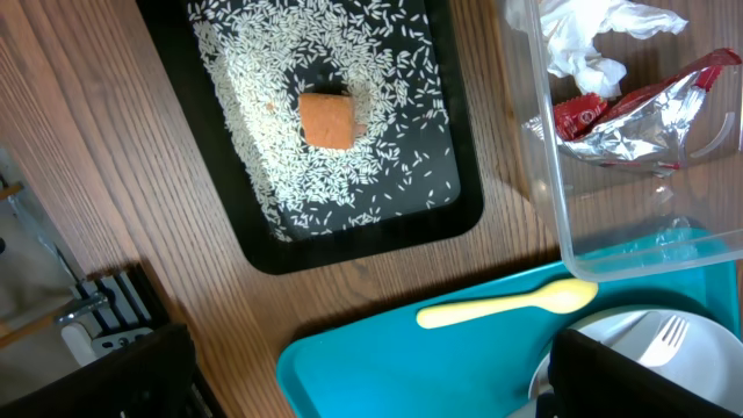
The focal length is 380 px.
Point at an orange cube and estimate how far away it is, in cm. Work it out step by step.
Pixel: (326, 109)
Opposite edges: (327, 94), (327, 148)
Size in pixels = 148 - 94 = 54 px
Real size ≈ 3.7 cm
Distance from the camera = focal length · real size / size in pixels = 380 · 3.7 / 54 = 26.0 cm
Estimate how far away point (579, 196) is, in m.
0.306
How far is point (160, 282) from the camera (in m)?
0.355
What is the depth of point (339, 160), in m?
0.301
